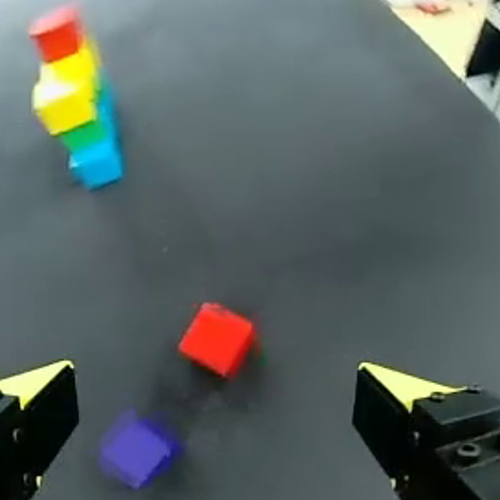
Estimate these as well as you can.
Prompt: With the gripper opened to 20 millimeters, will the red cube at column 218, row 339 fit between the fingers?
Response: no

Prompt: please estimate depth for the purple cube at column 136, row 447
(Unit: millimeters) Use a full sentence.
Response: The depth at the purple cube at column 136, row 447 is 181 millimeters.

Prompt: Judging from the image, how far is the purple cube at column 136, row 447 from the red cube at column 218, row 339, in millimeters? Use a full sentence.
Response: distance from the purple cube at column 136, row 447 to the red cube at column 218, row 339 is roughly 76 millimeters

